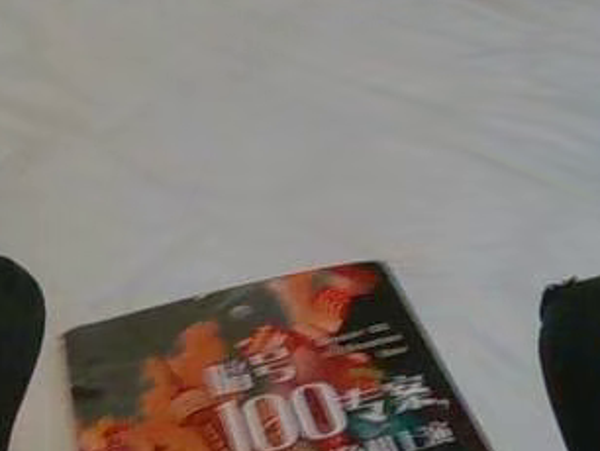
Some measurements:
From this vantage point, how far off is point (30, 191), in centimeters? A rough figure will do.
40 centimeters

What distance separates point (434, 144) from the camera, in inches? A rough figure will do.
18 inches

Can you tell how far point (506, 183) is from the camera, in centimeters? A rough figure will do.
42 centimeters

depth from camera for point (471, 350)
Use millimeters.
333 millimeters

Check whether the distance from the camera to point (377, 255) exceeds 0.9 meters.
No

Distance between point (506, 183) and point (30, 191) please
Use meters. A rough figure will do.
0.25 meters

